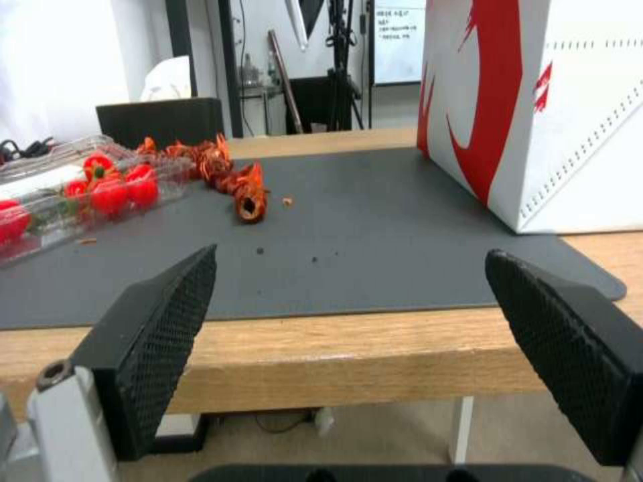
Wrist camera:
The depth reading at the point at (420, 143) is 48.3 centimeters.
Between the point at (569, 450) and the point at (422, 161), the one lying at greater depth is the point at (569, 450).
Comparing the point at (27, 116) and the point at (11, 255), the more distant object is the point at (27, 116).
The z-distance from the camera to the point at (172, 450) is 108.5 centimeters.
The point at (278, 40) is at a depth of 262.4 centimeters.
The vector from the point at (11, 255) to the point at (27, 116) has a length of 72.8 centimeters.
